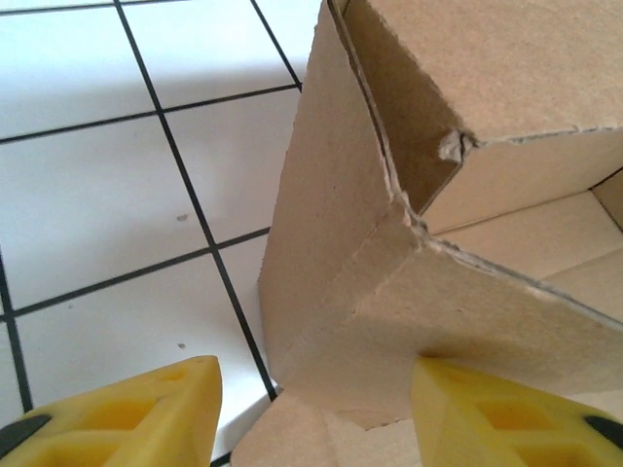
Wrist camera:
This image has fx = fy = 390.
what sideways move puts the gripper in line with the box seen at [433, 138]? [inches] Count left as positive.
-0.7

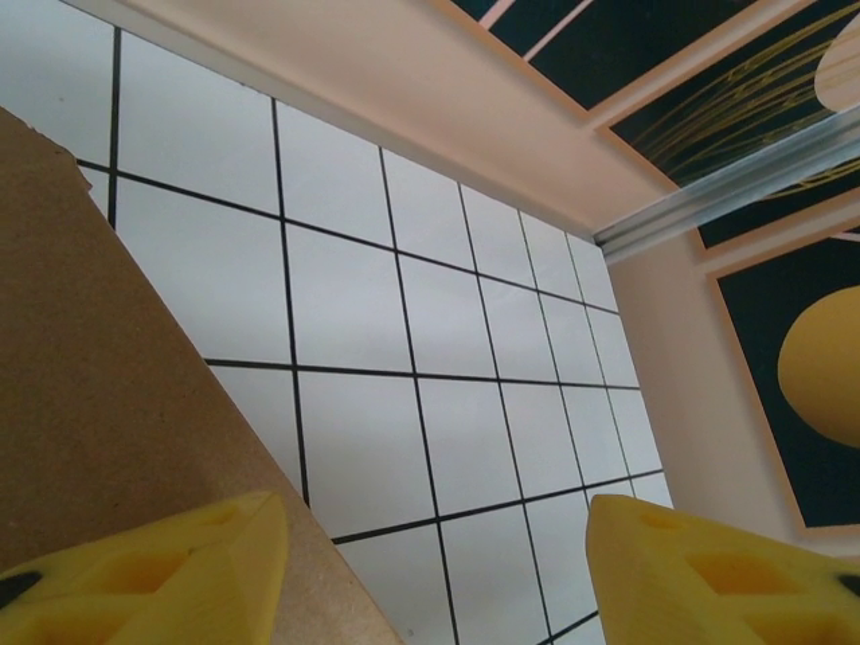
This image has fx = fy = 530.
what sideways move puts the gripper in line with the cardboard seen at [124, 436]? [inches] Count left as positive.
2.4

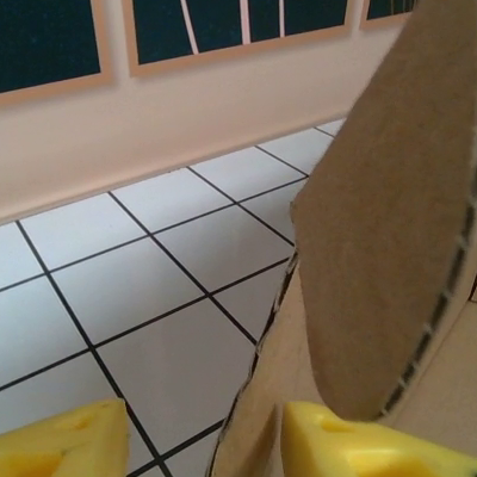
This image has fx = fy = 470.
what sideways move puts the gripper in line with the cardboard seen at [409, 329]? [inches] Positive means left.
-0.8

